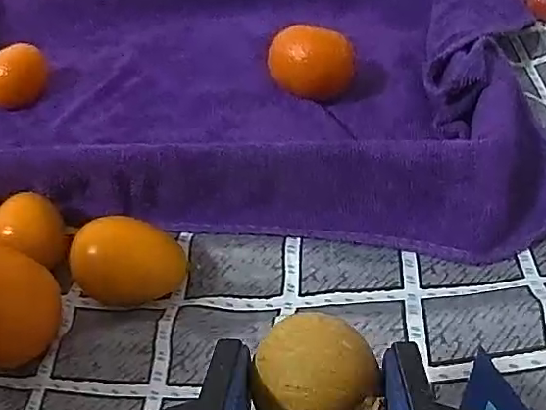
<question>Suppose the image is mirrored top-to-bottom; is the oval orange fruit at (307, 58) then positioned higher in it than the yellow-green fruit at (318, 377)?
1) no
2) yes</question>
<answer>1</answer>
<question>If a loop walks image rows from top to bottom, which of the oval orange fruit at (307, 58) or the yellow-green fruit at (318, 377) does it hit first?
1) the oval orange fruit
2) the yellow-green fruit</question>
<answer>1</answer>
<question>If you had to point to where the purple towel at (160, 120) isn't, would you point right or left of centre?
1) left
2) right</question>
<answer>2</answer>
